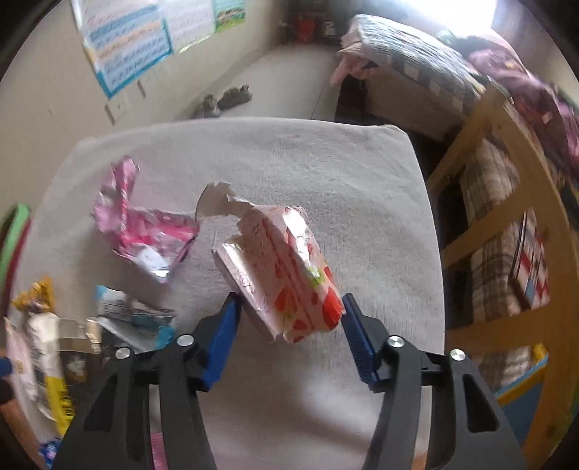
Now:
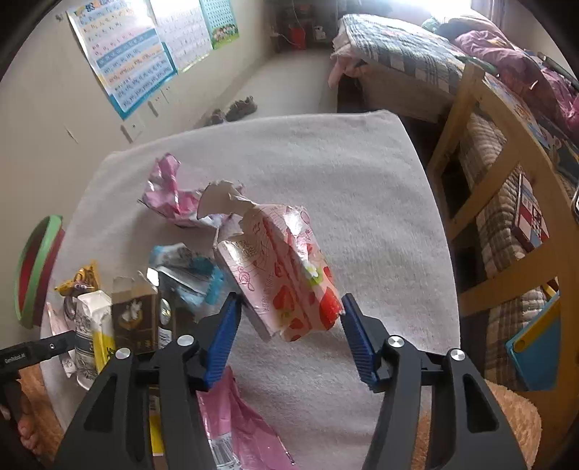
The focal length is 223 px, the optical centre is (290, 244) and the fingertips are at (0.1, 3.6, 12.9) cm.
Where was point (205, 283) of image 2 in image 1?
[150, 341]
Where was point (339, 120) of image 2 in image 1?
[340, 132]
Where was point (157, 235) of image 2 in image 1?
[109, 258]
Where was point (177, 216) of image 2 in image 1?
[121, 248]
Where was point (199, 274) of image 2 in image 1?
[145, 330]
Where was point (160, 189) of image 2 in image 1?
[111, 206]
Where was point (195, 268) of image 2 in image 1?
[139, 324]
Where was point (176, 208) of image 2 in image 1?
[122, 238]
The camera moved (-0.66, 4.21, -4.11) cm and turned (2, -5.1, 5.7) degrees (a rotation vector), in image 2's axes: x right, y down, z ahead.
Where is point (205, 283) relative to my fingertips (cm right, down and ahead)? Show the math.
In image 1: (150, 341)
Lens distortion: too large to triangulate
Depth by eye ≈ 14.6 cm
Right of the camera ≈ -5.9 cm
Down from the camera ≈ 2.8 cm
Offset = (right, down, depth) - fingertips = (-5.9, 2.8, 14.6) - (0.1, 3.6, 12.9) = (-6.0, -0.8, 1.7) cm
Between the fingers? no
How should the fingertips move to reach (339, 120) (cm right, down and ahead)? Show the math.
In image 1: (340, 132)
Lens distortion: too large to triangulate
Depth by eye ≈ 24.9 cm
Right of the camera ≈ 6.3 cm
Down from the camera ≈ -15.9 cm
Offset = (right, down, depth) - fingertips = (6.3, -15.9, 24.9) - (0.1, 3.6, 12.9) = (6.2, -19.5, 12.0) cm
Between the fingers? no
